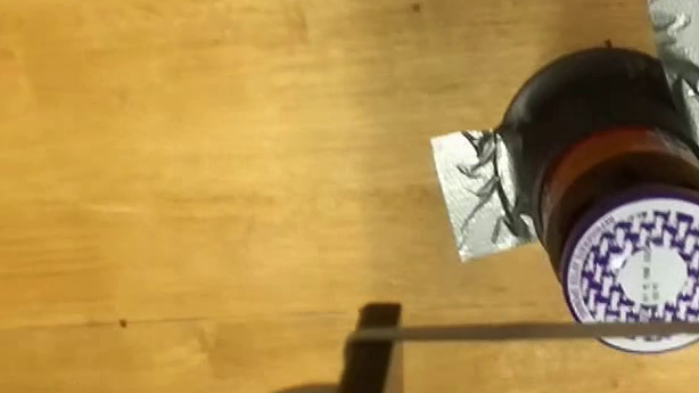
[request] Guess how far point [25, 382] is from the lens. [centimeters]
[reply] Around 51 cm.
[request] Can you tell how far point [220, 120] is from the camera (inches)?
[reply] Around 17 in.
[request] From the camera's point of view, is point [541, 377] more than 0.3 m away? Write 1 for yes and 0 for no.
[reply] 1
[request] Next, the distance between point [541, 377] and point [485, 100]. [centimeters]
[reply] Around 17 cm.
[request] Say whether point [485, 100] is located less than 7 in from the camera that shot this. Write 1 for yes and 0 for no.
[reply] 0
